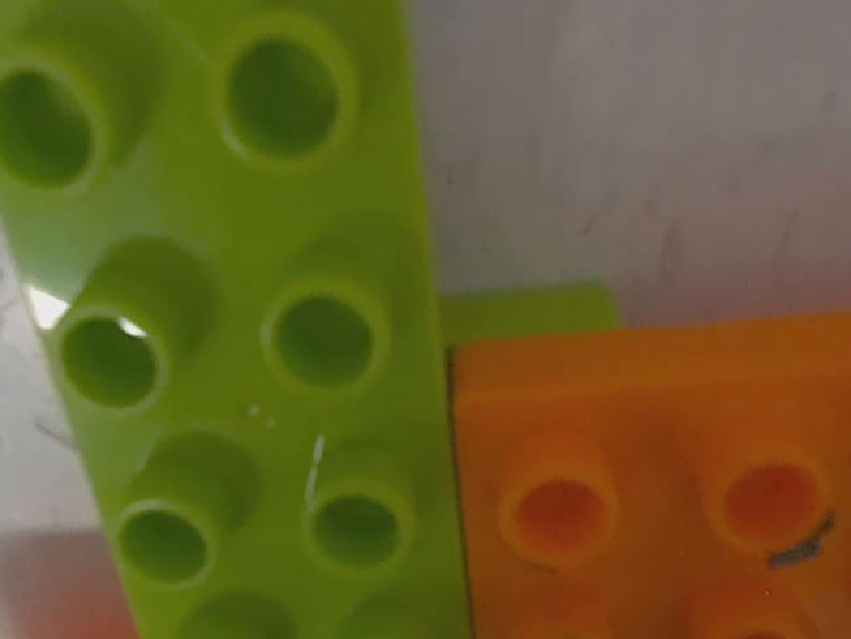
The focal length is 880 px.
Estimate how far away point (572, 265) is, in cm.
8.6
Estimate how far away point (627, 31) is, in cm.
7.6
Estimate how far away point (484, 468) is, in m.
0.074
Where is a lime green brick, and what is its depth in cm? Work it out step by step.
Position in the image: (188, 99)
Endpoints: (53, 368), (437, 320)
Span in pixels = √((437 - 53)² + (368 - 320)²) = 387 px
True span ≈ 3.0 cm
Depth = focal length × true span / span in pixels = 880 × 3.0 / 387 = 6.8 cm
